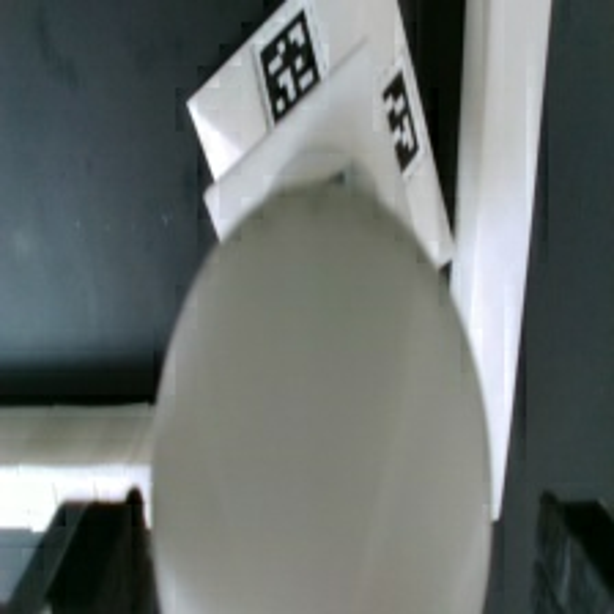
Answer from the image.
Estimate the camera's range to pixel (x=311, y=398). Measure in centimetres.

Close to 6.0 cm.

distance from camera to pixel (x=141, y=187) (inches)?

Approximately 7.8 in.

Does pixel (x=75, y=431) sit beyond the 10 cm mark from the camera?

yes

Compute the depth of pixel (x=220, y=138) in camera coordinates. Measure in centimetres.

Pixel (x=220, y=138) sits about 17.8 cm away.

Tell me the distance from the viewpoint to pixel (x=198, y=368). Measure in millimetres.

It's about 64 mm away.

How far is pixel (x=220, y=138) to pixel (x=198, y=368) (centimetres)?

Estimated: 12.4 cm.

